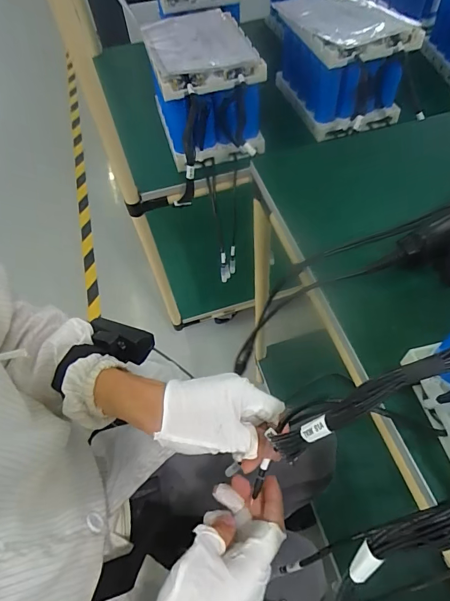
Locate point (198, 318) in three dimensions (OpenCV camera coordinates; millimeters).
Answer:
(-75, 51, 1112)

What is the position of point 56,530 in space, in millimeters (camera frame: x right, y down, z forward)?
(-136, 185, 318)

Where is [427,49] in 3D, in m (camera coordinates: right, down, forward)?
(0.454, -0.562, 0.864)

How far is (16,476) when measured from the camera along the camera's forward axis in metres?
0.310

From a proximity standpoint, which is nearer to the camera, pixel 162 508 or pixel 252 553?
pixel 252 553

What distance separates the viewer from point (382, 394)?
0.732 ft

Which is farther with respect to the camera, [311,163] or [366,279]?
[311,163]

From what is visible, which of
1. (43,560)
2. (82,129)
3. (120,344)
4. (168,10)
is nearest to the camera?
(43,560)

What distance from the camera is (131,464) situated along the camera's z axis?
1.576 ft

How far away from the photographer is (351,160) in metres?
0.623

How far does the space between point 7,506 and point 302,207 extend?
63.0 centimetres

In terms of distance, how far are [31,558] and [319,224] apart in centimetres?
66.5

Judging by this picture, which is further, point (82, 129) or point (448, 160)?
point (82, 129)

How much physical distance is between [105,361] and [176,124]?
0.496 meters

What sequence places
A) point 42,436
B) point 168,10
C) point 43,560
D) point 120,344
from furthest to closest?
point 168,10 > point 120,344 > point 42,436 > point 43,560

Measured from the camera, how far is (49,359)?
0.377m

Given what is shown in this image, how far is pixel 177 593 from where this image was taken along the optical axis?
0.958ft

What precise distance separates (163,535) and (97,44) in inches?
51.59

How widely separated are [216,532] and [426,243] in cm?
33.2

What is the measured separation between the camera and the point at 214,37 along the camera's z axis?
0.722 m

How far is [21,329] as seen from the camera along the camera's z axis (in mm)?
384

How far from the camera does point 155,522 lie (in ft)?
1.518

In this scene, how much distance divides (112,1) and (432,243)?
1372mm
